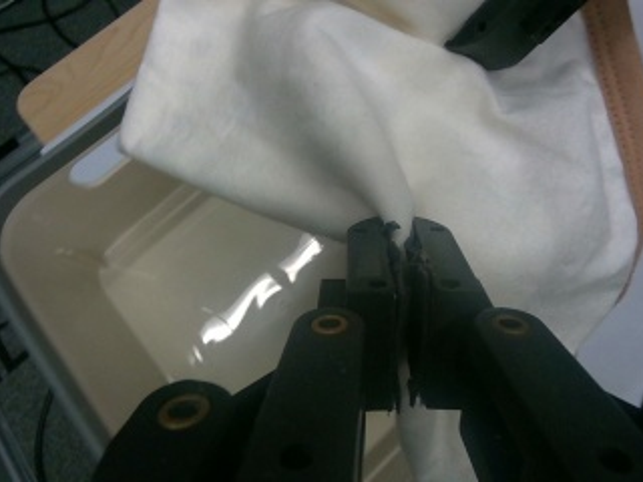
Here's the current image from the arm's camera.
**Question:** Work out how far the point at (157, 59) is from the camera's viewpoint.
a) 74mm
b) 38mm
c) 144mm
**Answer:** c

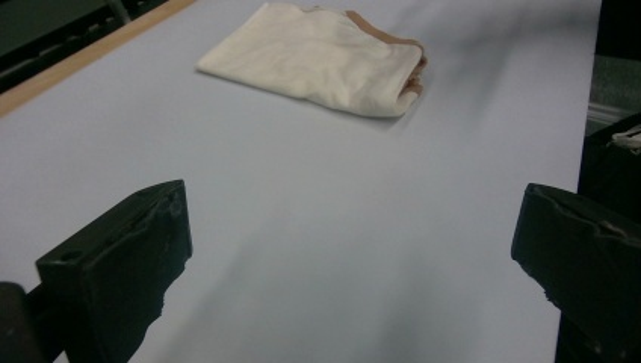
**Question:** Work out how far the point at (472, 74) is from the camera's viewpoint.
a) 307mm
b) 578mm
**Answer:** a

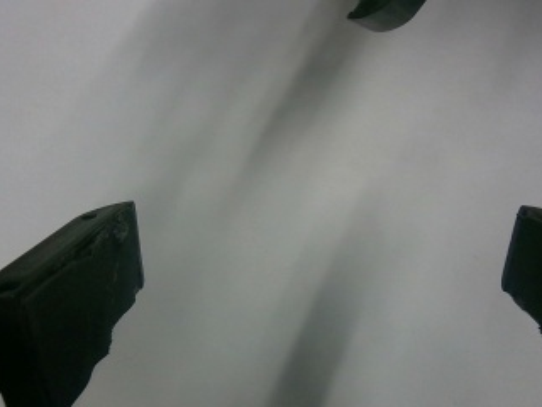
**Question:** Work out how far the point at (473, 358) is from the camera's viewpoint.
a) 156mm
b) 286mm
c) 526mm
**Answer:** a

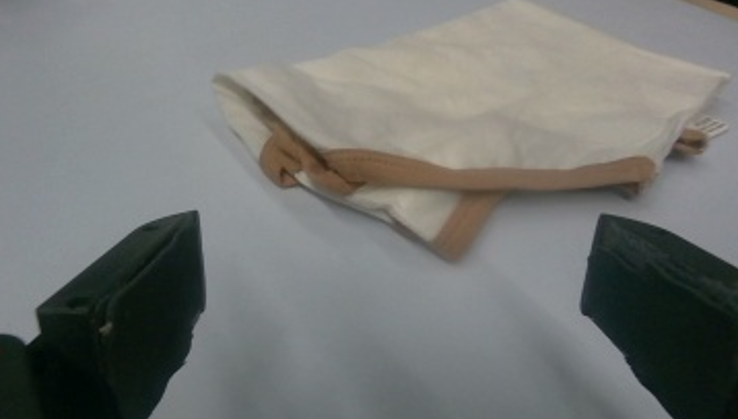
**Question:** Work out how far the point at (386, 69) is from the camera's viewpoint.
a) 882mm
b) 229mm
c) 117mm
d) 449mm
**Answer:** b

